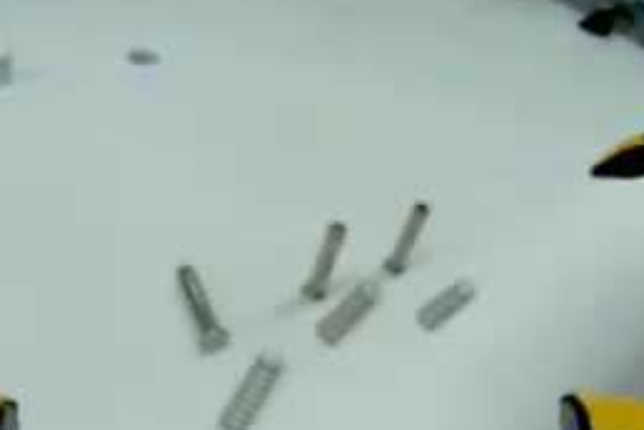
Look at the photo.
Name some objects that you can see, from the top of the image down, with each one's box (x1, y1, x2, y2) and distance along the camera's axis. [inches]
1. metal bolt: [302, 222, 347, 300], 12.9 in
2. metal bolt: [177, 265, 230, 352], 10.9 in
3. metal bolt: [317, 280, 379, 345], 12.9 in

